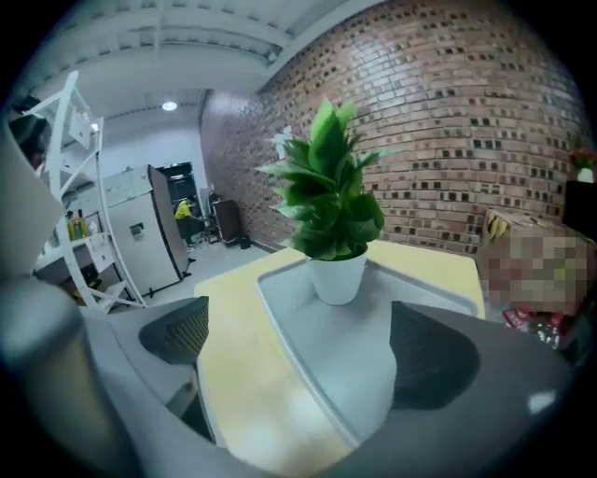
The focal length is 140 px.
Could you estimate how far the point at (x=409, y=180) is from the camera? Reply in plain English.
The depth is 0.76 m.
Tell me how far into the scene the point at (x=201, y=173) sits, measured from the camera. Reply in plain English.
Its depth is about 5.17 m.
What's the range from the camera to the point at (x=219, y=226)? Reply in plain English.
2.94 m or so.
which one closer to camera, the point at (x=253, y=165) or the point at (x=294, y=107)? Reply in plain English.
Looks like the point at (x=294, y=107).
